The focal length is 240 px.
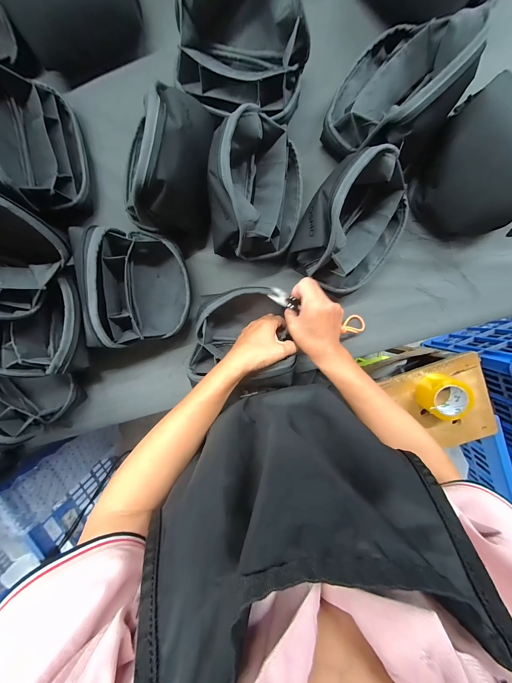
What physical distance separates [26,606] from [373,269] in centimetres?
49.8

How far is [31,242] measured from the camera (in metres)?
0.322

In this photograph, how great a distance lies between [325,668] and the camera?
11.5 cm

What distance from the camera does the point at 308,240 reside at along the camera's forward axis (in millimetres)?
303

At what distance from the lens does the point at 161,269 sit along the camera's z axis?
0.400 m

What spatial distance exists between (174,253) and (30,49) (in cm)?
35.6

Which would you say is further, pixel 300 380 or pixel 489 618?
pixel 300 380

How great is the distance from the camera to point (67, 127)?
37.2cm

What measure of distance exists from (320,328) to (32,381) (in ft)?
1.750

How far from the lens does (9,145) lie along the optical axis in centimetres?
32.9

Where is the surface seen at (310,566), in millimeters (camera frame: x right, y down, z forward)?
(24, 100, 104)

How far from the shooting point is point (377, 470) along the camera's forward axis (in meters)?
0.191

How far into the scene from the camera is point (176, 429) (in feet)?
0.887

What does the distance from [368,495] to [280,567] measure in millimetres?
101

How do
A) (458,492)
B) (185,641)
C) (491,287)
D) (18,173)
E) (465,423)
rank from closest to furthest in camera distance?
(185,641), (458,492), (18,173), (491,287), (465,423)

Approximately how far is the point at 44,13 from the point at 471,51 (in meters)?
0.526

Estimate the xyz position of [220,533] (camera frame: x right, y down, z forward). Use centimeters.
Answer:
(-2.3, 12.5, 15.4)

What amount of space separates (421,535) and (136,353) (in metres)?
0.437

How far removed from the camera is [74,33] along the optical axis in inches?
13.15

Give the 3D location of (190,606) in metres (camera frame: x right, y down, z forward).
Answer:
(-0.035, 0.140, 0.125)

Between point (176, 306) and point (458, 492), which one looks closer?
point (458, 492)

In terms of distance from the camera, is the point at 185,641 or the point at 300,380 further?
the point at 300,380

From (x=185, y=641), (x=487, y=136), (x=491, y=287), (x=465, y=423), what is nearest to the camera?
(x=185, y=641)
